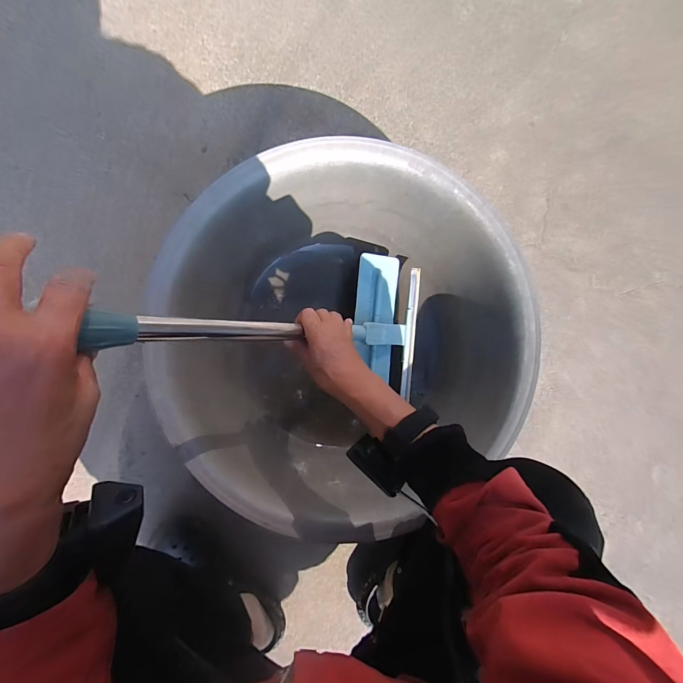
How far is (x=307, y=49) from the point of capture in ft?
2.24

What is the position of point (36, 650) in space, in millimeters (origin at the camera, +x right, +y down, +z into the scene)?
(-169, 171, 191)

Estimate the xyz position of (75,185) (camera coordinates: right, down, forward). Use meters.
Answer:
(-0.472, -0.277, 0.615)

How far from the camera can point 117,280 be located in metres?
0.61

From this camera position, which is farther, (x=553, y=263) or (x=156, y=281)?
(x=553, y=263)

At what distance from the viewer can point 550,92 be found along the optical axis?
30.35 inches

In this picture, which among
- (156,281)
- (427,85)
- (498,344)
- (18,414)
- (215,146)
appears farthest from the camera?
(427,85)

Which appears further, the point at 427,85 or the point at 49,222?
the point at 427,85

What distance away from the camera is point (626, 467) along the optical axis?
791mm

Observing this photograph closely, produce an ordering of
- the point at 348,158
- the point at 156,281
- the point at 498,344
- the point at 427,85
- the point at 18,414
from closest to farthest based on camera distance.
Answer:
the point at 18,414 → the point at 156,281 → the point at 348,158 → the point at 498,344 → the point at 427,85

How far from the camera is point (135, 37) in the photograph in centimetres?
63.6

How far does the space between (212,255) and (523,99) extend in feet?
2.51

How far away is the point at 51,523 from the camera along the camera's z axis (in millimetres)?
186

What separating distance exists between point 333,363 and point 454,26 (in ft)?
2.66

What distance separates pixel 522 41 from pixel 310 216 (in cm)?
65.6

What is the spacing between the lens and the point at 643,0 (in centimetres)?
84.0

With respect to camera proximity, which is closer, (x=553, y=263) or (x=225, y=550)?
(x=225, y=550)

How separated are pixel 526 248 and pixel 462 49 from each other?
17.46 inches

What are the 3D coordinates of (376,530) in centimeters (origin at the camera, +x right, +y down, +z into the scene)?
(5.2, 28.0, 50.9)

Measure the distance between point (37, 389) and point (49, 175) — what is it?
2.118 feet

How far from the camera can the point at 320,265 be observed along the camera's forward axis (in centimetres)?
66.8

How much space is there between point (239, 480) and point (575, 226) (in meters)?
0.85

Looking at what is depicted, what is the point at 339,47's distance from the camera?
69.6cm
